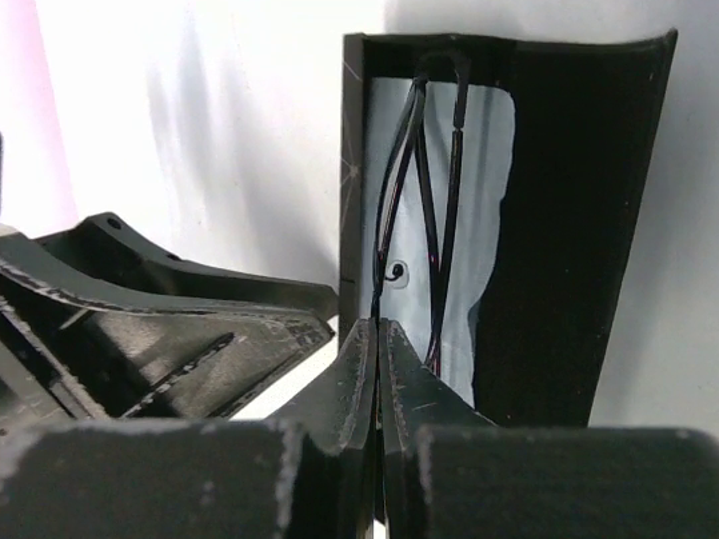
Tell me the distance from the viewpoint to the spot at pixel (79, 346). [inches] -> I'd say 7.5 in.
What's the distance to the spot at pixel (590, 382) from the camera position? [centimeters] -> Roughly 13.7 cm from the viewpoint.
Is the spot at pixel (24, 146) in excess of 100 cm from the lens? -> No.
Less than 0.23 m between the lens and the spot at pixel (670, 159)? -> Yes.
